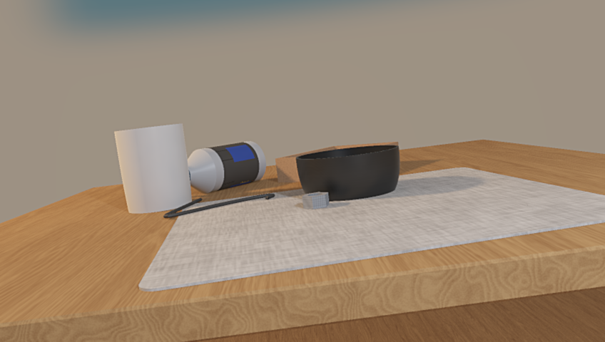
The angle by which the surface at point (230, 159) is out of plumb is 23 degrees.
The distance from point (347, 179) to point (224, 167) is 28.1 cm.
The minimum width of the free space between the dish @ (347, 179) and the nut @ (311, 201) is 0.9 cm.
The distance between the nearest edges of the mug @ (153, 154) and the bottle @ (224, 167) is 0.5 cm.
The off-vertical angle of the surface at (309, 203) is 0 degrees.
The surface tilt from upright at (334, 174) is 4 degrees.
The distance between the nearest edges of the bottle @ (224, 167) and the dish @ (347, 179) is 17.8 cm.
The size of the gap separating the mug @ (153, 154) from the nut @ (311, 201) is 20.7 cm.
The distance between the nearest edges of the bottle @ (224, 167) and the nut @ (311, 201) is 24.8 cm.
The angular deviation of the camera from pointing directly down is 84 degrees.
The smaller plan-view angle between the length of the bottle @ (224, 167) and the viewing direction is 42 degrees.
